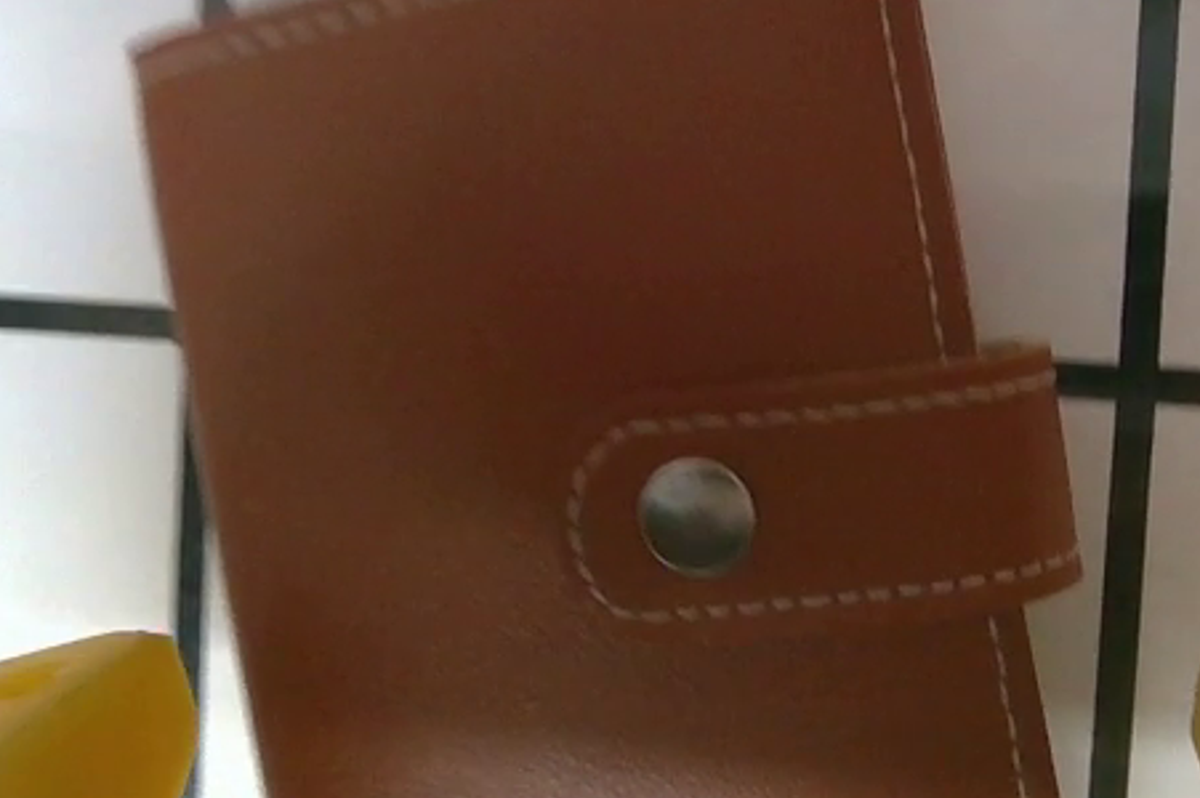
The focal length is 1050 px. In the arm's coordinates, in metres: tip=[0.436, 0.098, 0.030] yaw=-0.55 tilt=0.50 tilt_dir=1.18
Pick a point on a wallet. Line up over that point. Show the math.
Wallet: at (642, 504)
Going straight down, the gripper lands at: (691, 679)
Gap right in the picture ≈ -0.004 m
Gap up in the picture ≈ 0.016 m
Picture right, in the arm's axes = (cos(yaw), sin(yaw)) = (cos(-0.55), sin(-0.55)) = (0.853, -0.523)
Picture up, in the arm's axes = (-sin(yaw), cos(yaw)) = (0.523, 0.853)
Move = gap right × picture right + gap up × picture up = -0.004 × (0.853, -0.523) + 0.016 × (0.523, 0.853) = (0.005, 0.016) m
New position = tip + move = (0.436, 0.098) + (0.005, 0.016) = (0.441, 0.114) m
Distance to move = √(0.005² + 0.016²) = 0.017 m
Lined up before the move (within 0.02 m)? 0.017 < 0.02, so yes
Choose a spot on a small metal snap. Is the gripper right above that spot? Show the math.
Small metal snap: at (695, 504)
Going straight down, the gripper lands at: (691, 679)
Gap right in the picture ≈ 0.000 m
Gap up in the picture ≈ 0.017 m
Picture right, in the arm's axes = (cos(yaw), sin(yaw)) = (cos(-0.55), sin(-0.55)) = (0.853, -0.523)
Picture up, in the arm's axes = (-sin(yaw), cos(yaw)) = (0.523, 0.853)
Move = gap right × picture right + gap up × picture up = 0.000 × (0.853, -0.523) + 0.017 × (0.523, 0.853) = (0.009, 0.015) m
New position = tip + move = (0.436, 0.098) + (0.009, 0.015) = (0.445, 0.113) m
Distance to move = √(0.009² + 0.015²) = 0.017 m
Lined up (within 0.02 m)? 0.017 < 0.02, so yes
